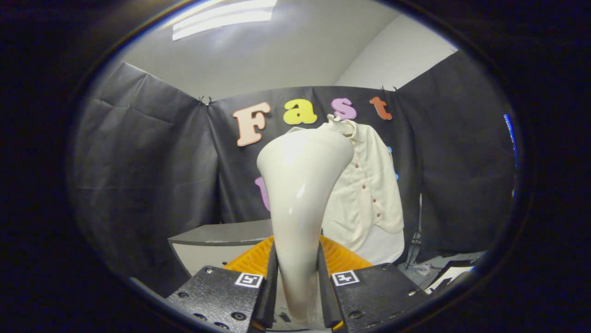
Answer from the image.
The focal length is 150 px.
**Camera distance of the white garment steamer @ x=298, y=199? Round it. Don't use digits.**
Four inches

**Could you estimate how far the surface at x=288, y=270 is from the camera? Round it. Don't use digits.**
Four inches

**Please determine how far apart the white garment steamer @ x=298, y=199 and the cream button-up shirt @ x=369, y=185 are. Round it. Don't use digits.**
Nineteen inches

**Which is further off, the surface at x=412, y=122 or the orange ribbed basket @ x=339, y=256?**
The surface at x=412, y=122

**Between the surface at x=184, y=214 and the cream button-up shirt @ x=369, y=185, which is nearer the lens?**
The cream button-up shirt @ x=369, y=185

